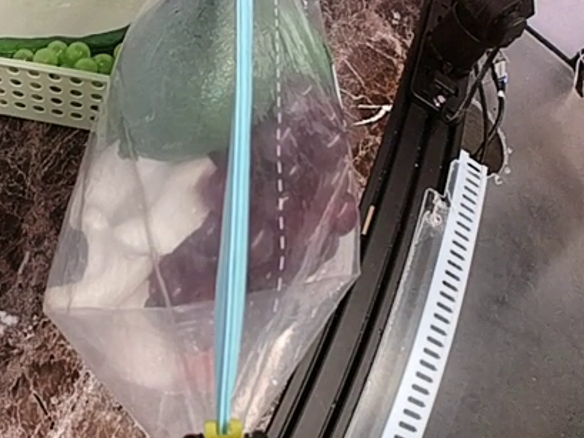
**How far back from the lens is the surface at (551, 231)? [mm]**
513 mm

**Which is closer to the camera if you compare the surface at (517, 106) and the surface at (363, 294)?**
The surface at (363, 294)

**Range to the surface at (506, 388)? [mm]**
414 mm

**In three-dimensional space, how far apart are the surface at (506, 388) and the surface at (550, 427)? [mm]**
79 mm

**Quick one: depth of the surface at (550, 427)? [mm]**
420 mm

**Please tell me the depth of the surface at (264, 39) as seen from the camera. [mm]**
139 mm

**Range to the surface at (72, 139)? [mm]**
343 mm

